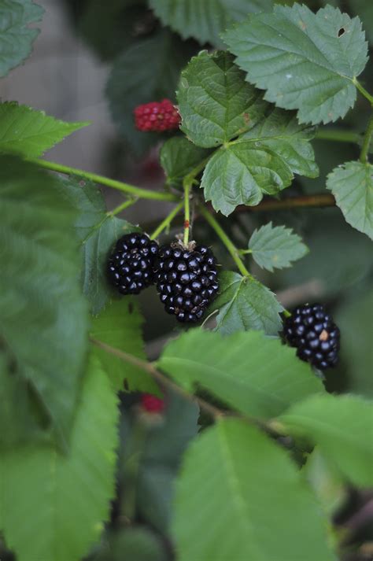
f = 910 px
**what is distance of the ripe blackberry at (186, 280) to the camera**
26.3 cm, roughly.

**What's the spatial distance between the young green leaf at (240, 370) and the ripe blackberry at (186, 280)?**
Looks like 3.4 cm.

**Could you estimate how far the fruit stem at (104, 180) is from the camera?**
The fruit stem at (104, 180) sits about 28.5 cm away.

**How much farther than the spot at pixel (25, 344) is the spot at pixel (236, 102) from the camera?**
It's 5.3 cm farther away.

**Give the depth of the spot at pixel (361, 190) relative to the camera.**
Maybe 27.5 cm.

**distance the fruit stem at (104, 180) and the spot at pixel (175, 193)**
Roughly 2.9 cm in a straight line.

